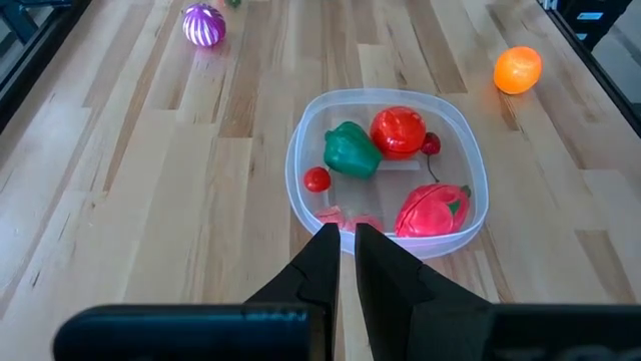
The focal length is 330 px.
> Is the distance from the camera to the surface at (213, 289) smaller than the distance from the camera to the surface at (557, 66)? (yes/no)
yes
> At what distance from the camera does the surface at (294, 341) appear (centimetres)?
3.6 centimeters
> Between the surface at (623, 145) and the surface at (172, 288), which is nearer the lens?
the surface at (172, 288)
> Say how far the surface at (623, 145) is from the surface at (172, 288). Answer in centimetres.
51.0 centimeters
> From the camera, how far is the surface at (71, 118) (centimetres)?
37.6 centimeters
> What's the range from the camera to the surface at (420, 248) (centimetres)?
26.1 centimeters
